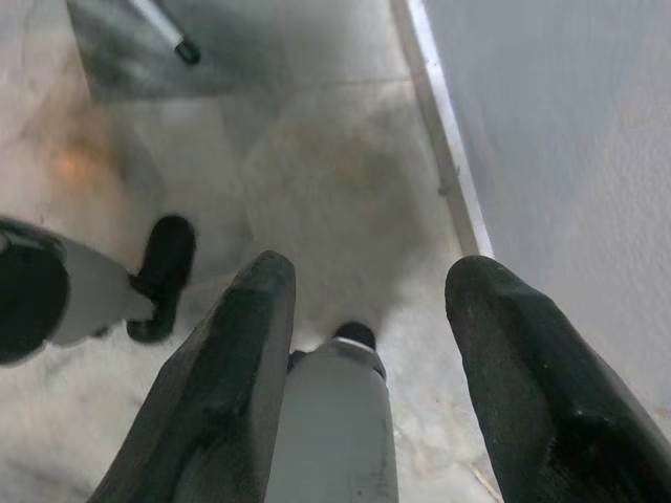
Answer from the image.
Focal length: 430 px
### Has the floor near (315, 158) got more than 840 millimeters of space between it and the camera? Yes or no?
no

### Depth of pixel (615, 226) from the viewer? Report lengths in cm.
26.0 centimeters, roughly.

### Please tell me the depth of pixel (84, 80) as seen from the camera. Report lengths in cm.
About 63.1 centimeters.

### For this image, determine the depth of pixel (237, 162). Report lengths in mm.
The depth is 617 millimeters.

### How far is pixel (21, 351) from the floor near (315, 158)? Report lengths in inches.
Close to 16.4 inches.

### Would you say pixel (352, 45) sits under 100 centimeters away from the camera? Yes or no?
yes

